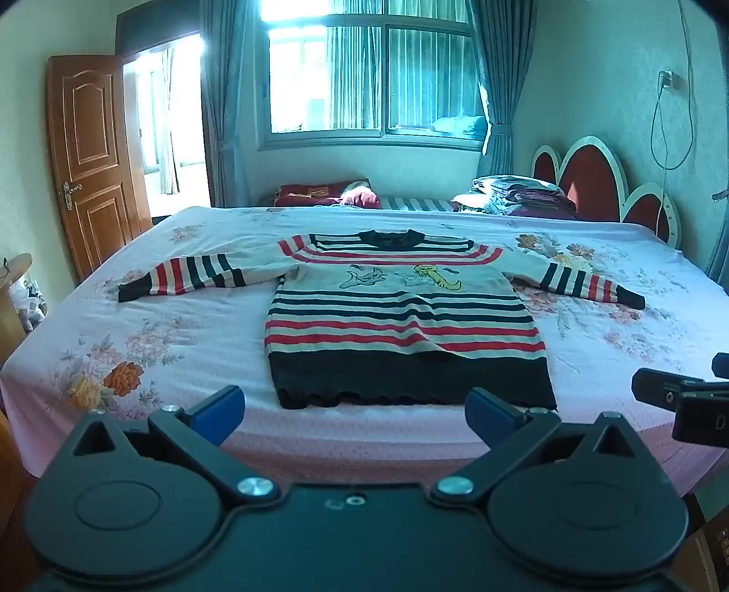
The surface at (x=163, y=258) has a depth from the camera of 70.8 centimeters.
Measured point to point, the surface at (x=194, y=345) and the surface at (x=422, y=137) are 225.4 centimeters apart.
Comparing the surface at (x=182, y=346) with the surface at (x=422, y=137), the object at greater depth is the surface at (x=422, y=137).
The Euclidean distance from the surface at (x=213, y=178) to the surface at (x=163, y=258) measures 183.2 centimeters.
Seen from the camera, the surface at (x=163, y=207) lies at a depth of 324.2 centimeters.
